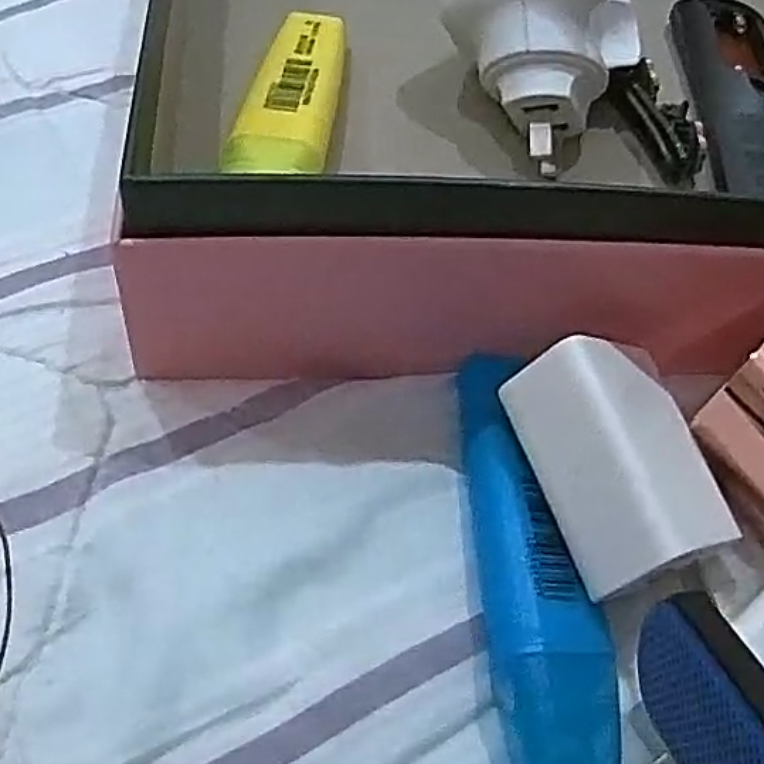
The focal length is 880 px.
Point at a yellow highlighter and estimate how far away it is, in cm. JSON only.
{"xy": [291, 92], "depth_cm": 23.7}
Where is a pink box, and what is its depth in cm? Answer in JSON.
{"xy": [588, 299], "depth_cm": 18.3}
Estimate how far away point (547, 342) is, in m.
0.19
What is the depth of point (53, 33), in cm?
28.1
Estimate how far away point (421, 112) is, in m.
0.26
